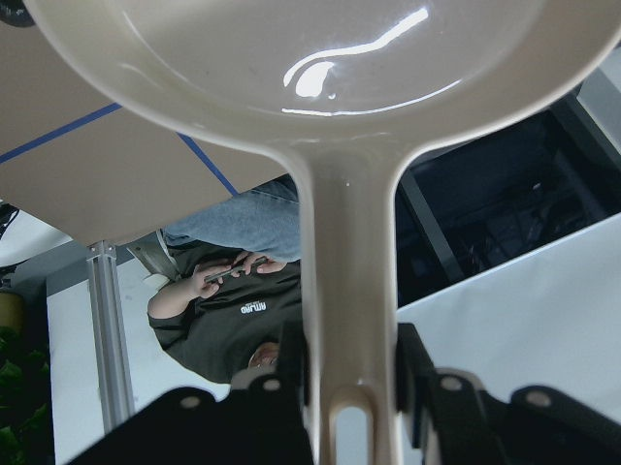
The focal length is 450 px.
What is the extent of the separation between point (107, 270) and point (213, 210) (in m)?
0.197

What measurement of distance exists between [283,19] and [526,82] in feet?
0.318

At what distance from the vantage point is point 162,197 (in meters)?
0.634

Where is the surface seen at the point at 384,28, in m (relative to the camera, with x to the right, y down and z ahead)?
(0.027, -0.084, 0.187)

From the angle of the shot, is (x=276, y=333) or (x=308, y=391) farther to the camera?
(x=276, y=333)

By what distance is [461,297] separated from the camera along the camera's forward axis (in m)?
1.707

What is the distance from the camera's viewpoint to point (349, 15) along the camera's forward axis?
0.605 ft

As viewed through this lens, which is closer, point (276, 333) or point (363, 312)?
point (363, 312)

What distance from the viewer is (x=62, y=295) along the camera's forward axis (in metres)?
2.137

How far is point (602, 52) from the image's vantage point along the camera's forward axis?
0.143m

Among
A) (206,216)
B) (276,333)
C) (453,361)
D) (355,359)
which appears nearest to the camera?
(355,359)

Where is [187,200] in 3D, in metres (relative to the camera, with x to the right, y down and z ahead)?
(-0.190, -0.046, 0.659)

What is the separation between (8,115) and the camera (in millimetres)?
454

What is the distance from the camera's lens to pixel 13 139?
0.480 metres

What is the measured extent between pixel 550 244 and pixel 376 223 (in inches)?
66.16

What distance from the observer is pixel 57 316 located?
2107 mm

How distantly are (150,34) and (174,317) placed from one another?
1.177 metres

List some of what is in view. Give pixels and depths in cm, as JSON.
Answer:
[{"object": "cream dustpan", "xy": [320, 68], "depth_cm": 18.9}]
